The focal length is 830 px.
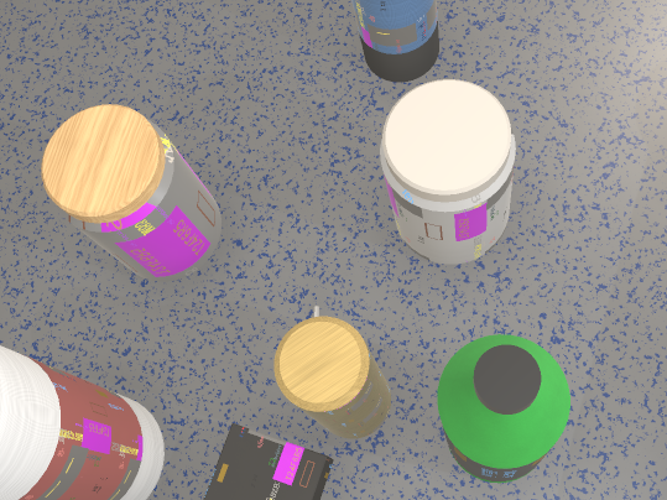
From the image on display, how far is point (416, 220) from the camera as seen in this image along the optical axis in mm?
525

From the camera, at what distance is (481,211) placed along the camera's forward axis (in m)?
0.506

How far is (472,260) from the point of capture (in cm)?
58.6

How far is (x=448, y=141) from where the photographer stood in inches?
19.20

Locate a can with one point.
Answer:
(333, 376)

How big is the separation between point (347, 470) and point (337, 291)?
0.127 m

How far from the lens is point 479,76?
2.102ft

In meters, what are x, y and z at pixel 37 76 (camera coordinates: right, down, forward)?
(-0.249, -0.146, 0.708)

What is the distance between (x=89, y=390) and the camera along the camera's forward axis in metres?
0.498

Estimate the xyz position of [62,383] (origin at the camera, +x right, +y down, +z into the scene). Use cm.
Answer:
(-15.0, 7.4, 46.2)

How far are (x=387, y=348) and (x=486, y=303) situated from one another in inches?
3.01

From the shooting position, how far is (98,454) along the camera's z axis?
48.2 centimetres

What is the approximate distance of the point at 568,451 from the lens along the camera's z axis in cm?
53.9
